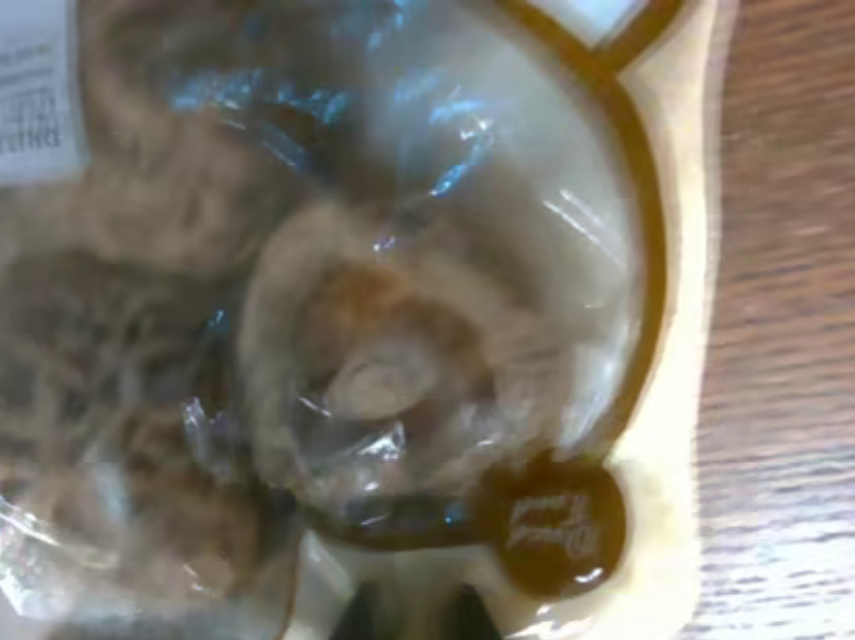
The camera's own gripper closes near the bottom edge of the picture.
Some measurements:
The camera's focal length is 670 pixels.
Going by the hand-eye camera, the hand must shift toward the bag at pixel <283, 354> up.
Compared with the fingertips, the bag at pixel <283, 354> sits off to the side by 2.1 centimetres left.
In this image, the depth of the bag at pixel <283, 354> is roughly 10.1 centimetres.
